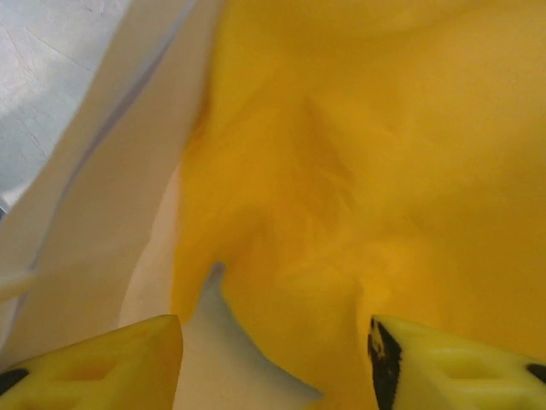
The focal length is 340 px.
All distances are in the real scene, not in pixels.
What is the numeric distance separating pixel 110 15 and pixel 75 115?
0.098 meters

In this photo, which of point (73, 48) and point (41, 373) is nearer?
point (41, 373)

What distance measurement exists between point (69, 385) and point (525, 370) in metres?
0.084

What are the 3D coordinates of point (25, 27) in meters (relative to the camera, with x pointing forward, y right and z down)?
(0.319, -0.234, -0.171)

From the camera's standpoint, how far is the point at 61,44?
12.44 inches

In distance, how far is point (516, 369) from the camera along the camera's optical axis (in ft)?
0.209

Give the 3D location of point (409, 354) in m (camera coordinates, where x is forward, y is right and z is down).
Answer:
(0.070, 0.030, 0.031)

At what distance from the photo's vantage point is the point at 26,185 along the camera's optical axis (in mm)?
343

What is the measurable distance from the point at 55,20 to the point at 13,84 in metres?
0.077

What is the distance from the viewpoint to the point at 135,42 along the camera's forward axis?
0.950 feet

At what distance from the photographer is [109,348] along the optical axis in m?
0.071

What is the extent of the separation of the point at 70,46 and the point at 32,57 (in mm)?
42

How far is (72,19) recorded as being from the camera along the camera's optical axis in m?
0.311

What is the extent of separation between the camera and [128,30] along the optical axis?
0.293 metres

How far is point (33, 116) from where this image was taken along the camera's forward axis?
0.331 metres

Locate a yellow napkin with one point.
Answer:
(341, 128)
